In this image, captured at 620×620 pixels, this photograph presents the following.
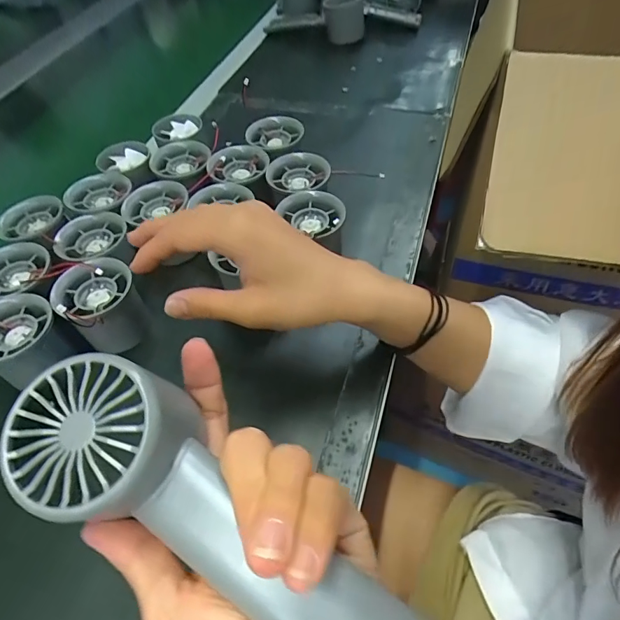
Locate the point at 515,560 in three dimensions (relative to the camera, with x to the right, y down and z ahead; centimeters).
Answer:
(16.8, 20.5, 35.5)

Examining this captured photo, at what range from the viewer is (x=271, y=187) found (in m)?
0.371

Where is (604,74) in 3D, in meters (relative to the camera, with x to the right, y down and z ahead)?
(0.202, -0.161, 0.297)

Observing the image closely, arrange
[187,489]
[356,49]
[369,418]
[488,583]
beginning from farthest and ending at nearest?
[356,49]
[488,583]
[369,418]
[187,489]

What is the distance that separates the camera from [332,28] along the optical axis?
2.142 ft

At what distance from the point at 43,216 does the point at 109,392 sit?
299 mm

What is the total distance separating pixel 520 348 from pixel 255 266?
7.64 inches

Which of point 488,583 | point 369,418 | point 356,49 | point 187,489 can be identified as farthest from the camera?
point 356,49

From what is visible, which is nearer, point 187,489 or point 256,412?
point 187,489

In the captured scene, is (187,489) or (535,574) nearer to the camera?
(187,489)

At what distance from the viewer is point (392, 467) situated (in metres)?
0.464

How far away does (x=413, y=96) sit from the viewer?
1.797 ft

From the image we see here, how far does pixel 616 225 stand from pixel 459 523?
31.4 cm

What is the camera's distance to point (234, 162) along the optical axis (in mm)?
400

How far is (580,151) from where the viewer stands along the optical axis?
1.140 ft

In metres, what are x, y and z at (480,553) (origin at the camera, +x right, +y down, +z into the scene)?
(0.140, 0.201, 0.358)

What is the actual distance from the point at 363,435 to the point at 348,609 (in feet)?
0.491

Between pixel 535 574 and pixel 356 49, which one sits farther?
pixel 356 49

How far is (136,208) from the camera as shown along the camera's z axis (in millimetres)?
366

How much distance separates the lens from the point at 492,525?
15.05 inches

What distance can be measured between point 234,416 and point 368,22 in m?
0.588

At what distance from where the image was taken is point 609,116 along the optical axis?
32.4 cm

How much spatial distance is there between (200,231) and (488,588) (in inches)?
13.62
